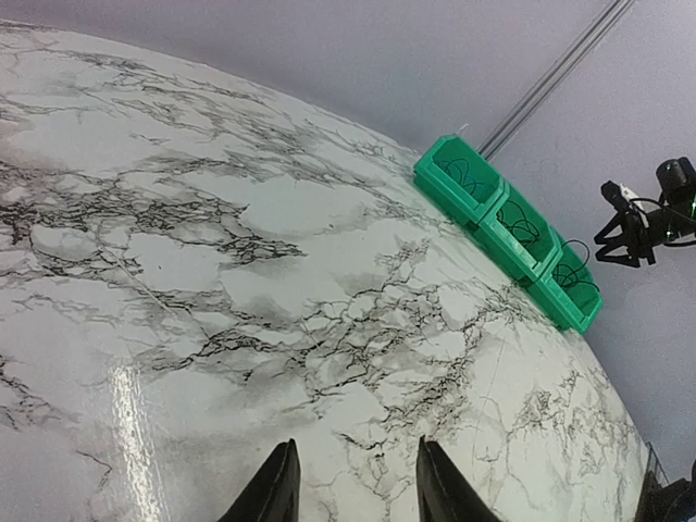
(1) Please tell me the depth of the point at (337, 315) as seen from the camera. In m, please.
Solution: It's 0.244 m away.
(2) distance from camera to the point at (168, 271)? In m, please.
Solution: The camera is 0.185 m from the point at (168, 271).
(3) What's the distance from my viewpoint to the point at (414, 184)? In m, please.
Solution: Close to 0.528 m.
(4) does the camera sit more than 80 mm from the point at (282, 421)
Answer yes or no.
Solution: Yes.
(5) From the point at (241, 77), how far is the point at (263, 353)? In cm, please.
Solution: Roughly 40.3 cm.
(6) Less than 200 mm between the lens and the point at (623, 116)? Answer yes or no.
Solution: No.
